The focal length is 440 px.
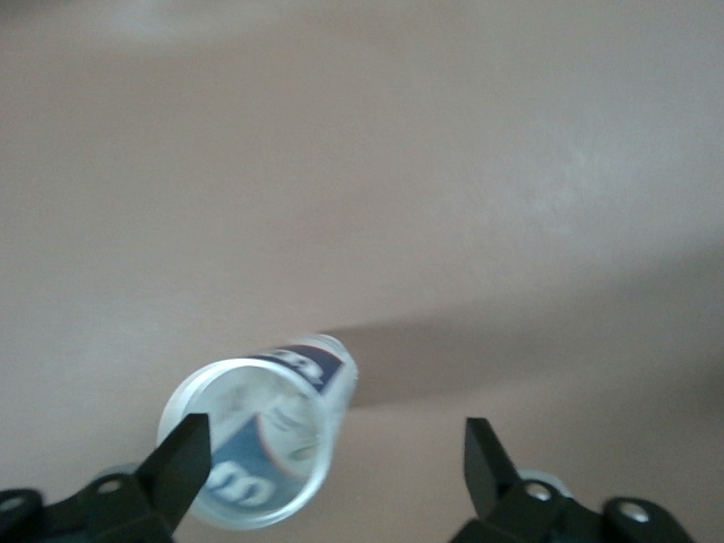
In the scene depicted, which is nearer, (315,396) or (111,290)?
(315,396)

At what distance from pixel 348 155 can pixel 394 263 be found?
11.0 cm

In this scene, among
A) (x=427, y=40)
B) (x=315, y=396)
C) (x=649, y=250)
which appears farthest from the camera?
(x=427, y=40)

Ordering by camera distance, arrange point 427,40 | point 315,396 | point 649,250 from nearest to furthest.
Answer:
point 315,396 → point 649,250 → point 427,40

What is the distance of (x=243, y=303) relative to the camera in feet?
1.334

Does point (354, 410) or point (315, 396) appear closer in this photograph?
point (315, 396)

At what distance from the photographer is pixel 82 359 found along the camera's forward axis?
414 millimetres

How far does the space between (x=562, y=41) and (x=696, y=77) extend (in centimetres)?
12.3

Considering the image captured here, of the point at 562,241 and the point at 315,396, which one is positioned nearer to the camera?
the point at 315,396

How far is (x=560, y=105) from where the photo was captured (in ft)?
1.315

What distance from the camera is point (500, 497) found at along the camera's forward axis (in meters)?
0.111

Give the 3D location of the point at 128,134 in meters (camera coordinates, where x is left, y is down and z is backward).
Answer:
(0.231, -0.138, -0.423)

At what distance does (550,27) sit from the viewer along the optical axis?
40.6cm

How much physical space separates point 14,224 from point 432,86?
0.426 metres

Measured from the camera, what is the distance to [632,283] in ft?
1.262

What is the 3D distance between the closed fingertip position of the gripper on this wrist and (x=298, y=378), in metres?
0.050

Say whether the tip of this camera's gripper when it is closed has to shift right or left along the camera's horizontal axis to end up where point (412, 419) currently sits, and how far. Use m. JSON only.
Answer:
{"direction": "right", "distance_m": 0.052}

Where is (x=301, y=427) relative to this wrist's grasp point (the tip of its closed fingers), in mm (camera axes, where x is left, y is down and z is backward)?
(23, 15, -60)

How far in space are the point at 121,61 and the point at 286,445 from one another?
1.357ft

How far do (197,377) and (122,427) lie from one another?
0.876ft

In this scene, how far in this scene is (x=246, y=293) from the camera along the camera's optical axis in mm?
407

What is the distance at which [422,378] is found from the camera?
39.2 cm

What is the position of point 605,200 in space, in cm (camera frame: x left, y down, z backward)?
(-21.6, -6.8, -39.1)

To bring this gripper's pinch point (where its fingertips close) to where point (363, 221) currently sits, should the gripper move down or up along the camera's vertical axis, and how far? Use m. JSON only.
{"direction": "up", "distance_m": 0.113}

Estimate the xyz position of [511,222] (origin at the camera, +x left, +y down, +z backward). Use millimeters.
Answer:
(-132, -49, -395)

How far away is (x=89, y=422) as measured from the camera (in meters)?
0.410

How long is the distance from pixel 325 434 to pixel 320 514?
23.3 centimetres
